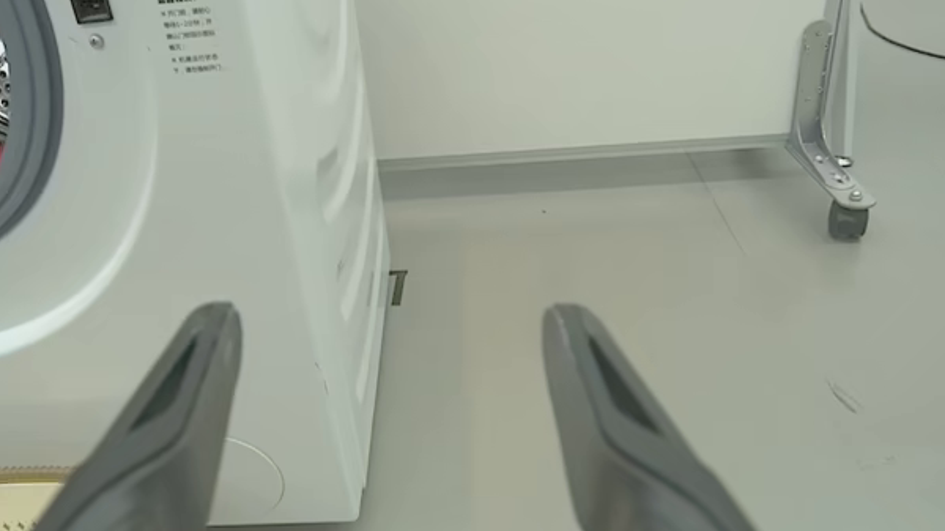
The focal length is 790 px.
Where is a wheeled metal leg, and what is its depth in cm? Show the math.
Pixel: (811, 152)
Endpoints: (800, 48), (847, 239)
Size in the image = sqrt((847 - 800)^2 + (239 - 48)^2) = 197 px
True size ≈ 25.5 cm
Distance = focal length * true size / size in the image = 790 * 25.5 / 197 = 102.3 cm
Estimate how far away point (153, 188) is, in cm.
49.5
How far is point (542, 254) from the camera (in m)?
1.045
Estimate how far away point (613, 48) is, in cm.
101.1
